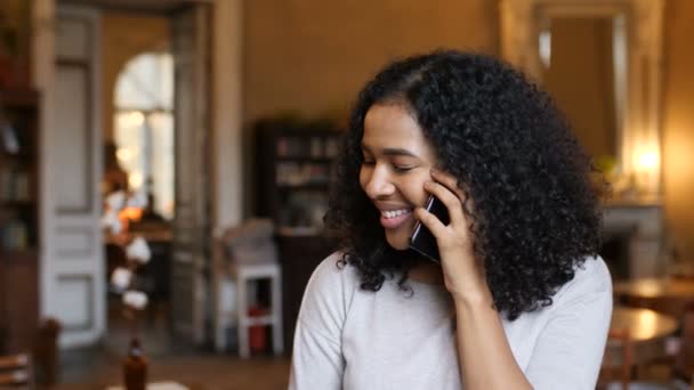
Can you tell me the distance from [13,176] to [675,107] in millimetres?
7466

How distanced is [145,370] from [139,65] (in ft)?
48.1

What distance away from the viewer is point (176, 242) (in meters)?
9.81

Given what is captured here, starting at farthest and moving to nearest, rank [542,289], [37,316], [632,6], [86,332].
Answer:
[632,6] > [86,332] > [37,316] > [542,289]

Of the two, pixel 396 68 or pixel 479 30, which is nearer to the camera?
pixel 396 68

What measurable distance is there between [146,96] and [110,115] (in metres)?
0.90

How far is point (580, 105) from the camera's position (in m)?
10.9

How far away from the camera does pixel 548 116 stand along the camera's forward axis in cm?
160

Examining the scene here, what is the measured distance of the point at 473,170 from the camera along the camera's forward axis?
4.85 feet

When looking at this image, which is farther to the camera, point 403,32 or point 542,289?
point 403,32

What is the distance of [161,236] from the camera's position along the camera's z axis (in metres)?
14.3

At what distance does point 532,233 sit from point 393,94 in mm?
331

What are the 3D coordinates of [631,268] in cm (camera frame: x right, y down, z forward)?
(334, 86, 1066)

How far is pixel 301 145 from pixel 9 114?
2.82 metres

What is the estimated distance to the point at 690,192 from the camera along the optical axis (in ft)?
35.1

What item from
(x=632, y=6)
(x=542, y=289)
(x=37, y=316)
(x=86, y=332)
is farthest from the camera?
(x=632, y=6)

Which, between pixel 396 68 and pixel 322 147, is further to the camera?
pixel 322 147

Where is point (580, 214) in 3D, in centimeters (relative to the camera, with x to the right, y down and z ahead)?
(41, 4, 160)

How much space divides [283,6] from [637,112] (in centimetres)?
438

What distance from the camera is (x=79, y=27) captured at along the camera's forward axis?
908cm

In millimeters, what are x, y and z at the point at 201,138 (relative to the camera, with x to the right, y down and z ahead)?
(-1475, -573, 9219)

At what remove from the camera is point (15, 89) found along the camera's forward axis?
7.71 metres

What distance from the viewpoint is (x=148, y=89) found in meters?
17.4
